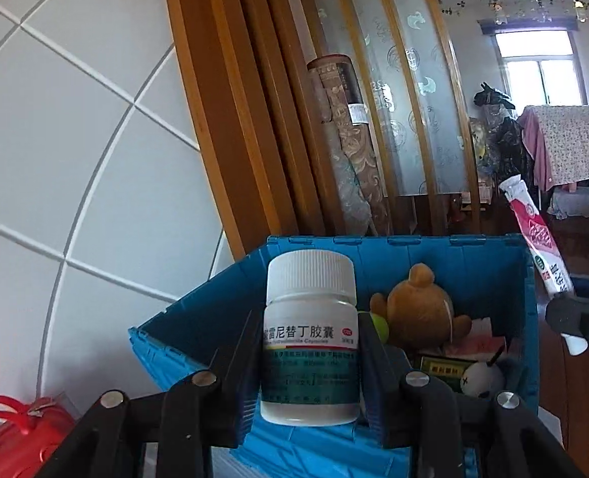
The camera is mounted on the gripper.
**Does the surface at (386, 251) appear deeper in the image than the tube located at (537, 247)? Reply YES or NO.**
YES.

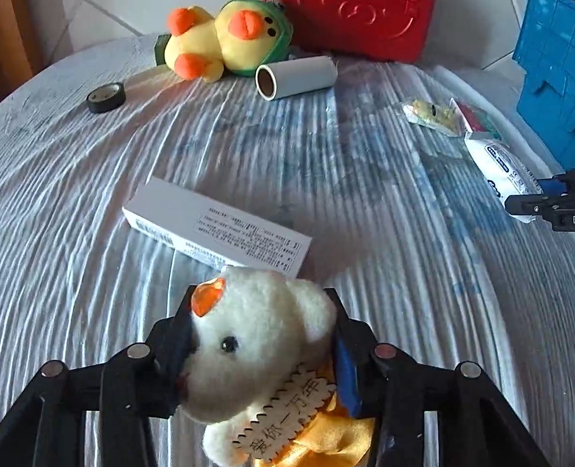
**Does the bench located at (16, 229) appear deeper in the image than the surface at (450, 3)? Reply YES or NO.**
NO.

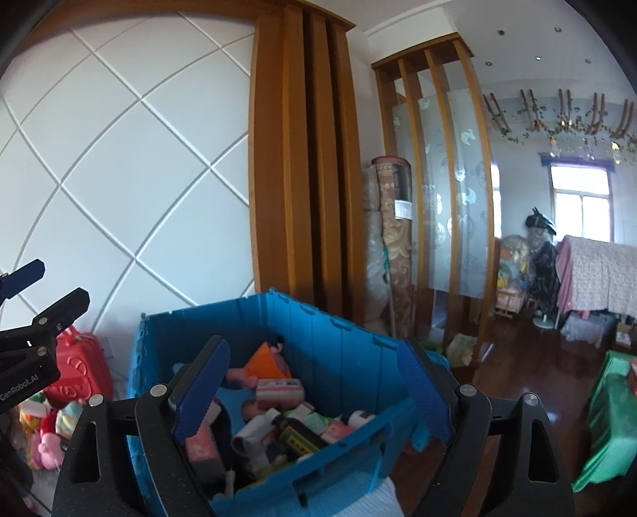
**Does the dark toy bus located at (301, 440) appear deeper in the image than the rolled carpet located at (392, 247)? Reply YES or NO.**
NO.

